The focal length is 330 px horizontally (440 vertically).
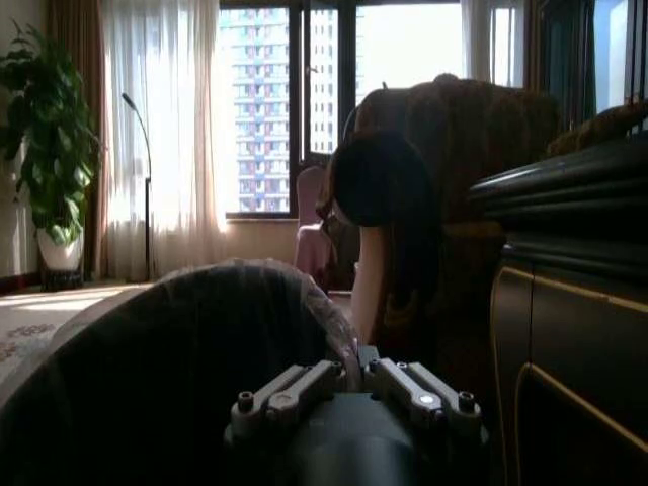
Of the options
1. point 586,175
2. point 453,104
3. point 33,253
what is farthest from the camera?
point 33,253

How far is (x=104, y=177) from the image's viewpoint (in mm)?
3439

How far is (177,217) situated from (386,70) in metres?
2.569

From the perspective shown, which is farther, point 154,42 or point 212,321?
point 154,42

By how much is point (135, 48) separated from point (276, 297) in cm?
415.8

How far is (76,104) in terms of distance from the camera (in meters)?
2.911

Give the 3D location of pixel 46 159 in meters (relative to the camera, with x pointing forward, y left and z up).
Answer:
(2.726, 2.341, 0.568)

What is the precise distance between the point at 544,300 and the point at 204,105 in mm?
3612

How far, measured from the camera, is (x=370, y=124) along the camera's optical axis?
149.1 cm

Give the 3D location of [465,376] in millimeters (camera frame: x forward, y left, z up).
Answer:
(930, -394, -269)

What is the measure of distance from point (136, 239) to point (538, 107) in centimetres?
362.1

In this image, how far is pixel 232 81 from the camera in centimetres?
364.2

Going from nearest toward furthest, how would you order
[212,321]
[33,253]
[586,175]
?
[212,321], [586,175], [33,253]

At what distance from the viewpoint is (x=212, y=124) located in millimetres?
3455

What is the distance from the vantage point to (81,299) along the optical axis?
8.326 ft

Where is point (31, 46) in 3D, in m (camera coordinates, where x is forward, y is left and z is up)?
(2.898, 2.603, 1.353)

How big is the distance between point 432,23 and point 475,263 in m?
3.408

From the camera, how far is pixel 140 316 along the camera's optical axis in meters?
0.226

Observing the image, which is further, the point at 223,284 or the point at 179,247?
the point at 179,247

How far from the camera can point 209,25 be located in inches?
135.21

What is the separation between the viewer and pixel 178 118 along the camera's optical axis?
11.390 feet

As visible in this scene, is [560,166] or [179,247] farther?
[179,247]

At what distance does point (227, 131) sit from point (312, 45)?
115.9 centimetres
